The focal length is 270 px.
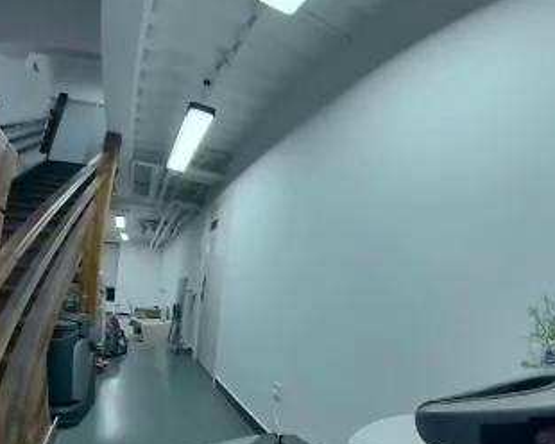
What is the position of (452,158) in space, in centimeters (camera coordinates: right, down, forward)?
(60.2, -25.2, 89.1)

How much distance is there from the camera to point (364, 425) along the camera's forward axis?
2.788ft

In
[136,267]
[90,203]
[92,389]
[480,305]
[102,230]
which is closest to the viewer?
[480,305]

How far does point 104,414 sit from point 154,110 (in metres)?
2.591

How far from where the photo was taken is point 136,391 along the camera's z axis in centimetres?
188.2

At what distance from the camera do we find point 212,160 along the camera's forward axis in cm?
327.8

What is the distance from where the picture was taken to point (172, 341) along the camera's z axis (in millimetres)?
3437

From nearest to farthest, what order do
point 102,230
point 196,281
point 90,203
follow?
point 90,203 < point 102,230 < point 196,281

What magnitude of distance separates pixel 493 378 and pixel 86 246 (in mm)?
2716

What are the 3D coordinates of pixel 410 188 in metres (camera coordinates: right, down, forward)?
(0.508, -0.146, 1.019)

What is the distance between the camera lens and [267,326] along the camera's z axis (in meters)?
1.688

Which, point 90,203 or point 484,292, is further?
point 90,203

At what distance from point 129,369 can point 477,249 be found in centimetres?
310.7

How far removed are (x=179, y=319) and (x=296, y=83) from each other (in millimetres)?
3183

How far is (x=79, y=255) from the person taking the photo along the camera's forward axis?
1923 millimetres

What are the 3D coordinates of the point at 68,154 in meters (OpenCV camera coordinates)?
(-3.303, -1.280, 3.894)

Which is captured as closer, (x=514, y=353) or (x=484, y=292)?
(x=514, y=353)

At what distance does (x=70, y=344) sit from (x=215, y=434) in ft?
3.701

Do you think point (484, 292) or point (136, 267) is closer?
point (484, 292)

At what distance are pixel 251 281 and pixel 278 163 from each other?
91.4 centimetres

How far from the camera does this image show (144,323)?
387.3 centimetres

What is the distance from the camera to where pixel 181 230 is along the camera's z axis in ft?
14.375

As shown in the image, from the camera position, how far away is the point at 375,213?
1147 millimetres
